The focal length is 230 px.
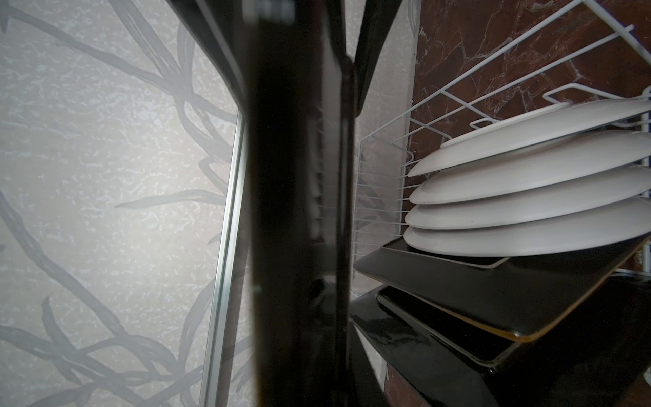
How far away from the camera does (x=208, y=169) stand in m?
0.476

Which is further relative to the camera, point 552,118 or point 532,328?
point 552,118

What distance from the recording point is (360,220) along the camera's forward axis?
0.575 metres

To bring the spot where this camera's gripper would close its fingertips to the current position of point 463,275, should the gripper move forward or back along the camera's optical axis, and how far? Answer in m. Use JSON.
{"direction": "forward", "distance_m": 0.076}

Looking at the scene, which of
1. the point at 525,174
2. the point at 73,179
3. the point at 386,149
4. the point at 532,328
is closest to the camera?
the point at 532,328

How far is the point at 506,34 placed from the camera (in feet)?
1.182

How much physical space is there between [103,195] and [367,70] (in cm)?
54.7

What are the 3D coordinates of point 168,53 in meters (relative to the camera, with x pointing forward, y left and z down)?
(0.458, 0.313, -0.279)

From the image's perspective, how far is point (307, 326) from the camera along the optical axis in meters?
0.064

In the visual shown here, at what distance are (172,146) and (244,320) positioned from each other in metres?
0.369

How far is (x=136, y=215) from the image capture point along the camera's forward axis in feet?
1.439

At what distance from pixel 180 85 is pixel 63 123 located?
203mm

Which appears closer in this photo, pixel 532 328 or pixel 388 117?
pixel 532 328

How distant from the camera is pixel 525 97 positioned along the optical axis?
12.69 inches

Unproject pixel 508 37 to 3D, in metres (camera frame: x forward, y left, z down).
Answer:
(0.355, -0.287, -0.241)

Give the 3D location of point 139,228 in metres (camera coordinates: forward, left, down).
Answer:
(0.440, 0.356, 0.047)

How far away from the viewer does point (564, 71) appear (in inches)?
11.13

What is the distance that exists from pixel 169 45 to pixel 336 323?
599mm

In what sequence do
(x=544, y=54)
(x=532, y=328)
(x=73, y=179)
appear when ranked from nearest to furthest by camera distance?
(x=532, y=328) < (x=544, y=54) < (x=73, y=179)

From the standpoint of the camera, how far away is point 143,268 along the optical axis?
0.441m

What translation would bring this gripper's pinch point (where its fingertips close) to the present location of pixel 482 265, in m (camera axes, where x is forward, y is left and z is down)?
(0.071, -0.115, -0.009)

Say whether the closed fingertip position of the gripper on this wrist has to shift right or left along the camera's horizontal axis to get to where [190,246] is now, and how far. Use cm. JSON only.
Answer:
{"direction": "left", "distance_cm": 27.2}

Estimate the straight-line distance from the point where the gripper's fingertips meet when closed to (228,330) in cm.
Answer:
47.9

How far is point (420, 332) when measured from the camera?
197 mm

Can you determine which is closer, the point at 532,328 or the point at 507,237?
the point at 532,328

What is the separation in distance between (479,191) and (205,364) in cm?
52.3

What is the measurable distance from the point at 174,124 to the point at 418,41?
596 millimetres
